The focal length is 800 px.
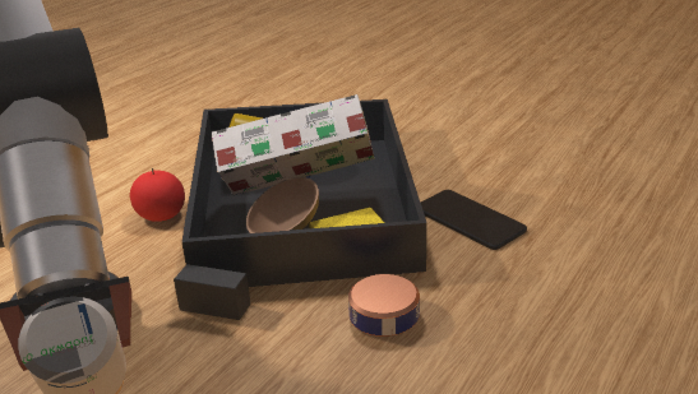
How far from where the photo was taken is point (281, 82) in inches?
64.21

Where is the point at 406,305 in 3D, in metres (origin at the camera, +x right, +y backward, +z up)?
(0.067, -0.924, -0.126)

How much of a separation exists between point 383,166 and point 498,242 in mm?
285

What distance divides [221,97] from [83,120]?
876mm

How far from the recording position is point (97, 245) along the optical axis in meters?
0.651

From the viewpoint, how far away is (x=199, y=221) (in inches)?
43.63

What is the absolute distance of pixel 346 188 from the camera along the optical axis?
48.75 inches

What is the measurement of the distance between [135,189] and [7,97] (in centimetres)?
47.8

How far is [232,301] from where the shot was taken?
0.958m

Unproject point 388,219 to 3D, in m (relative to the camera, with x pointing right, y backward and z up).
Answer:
(0.057, -1.152, -0.033)

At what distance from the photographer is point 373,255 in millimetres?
1022

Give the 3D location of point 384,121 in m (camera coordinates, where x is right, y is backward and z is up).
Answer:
(0.060, -1.346, 0.125)

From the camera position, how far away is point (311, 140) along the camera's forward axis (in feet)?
3.586

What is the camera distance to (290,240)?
1000 millimetres

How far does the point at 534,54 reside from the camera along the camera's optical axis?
5.688ft
